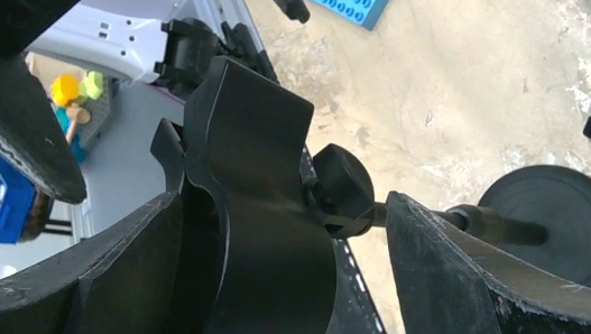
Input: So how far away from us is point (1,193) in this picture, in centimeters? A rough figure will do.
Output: Roughly 149 cm.
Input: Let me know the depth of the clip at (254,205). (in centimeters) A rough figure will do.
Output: Roughly 15 cm.
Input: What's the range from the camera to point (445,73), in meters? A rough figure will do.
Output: Roughly 0.46 m.
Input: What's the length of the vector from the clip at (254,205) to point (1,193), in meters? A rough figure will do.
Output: Roughly 1.62 m.
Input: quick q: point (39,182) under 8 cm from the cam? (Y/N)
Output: N.
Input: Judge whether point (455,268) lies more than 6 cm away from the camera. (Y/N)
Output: Y.
